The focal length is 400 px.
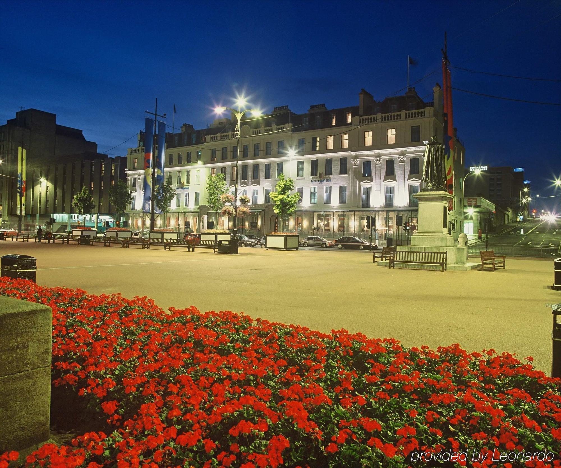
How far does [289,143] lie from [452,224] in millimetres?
37556

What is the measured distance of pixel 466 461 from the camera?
246 cm

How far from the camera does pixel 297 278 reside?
45.8 feet

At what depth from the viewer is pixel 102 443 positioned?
2.52 m

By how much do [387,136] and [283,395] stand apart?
159 ft

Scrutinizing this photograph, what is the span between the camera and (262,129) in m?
58.8

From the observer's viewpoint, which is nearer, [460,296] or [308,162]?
[460,296]

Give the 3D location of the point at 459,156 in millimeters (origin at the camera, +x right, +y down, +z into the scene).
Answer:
(25613, -11054, 57219)

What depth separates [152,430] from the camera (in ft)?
8.84

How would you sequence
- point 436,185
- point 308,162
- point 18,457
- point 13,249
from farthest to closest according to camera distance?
point 308,162
point 13,249
point 436,185
point 18,457

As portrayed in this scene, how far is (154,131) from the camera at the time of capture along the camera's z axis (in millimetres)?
41750

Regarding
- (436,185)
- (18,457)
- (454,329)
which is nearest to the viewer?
(18,457)

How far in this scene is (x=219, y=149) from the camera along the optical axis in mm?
62812

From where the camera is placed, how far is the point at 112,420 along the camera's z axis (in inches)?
121

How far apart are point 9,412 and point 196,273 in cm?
1213

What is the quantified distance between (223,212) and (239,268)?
93.1ft

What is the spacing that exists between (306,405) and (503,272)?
18315mm

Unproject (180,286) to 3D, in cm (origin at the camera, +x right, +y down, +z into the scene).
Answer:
(-280, 148, 1121)

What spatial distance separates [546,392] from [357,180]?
48283 millimetres

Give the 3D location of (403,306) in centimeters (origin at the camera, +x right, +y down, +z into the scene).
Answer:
(275, 162, 895)

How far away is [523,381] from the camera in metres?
3.70

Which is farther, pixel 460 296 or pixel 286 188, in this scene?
pixel 286 188

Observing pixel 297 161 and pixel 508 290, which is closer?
pixel 508 290
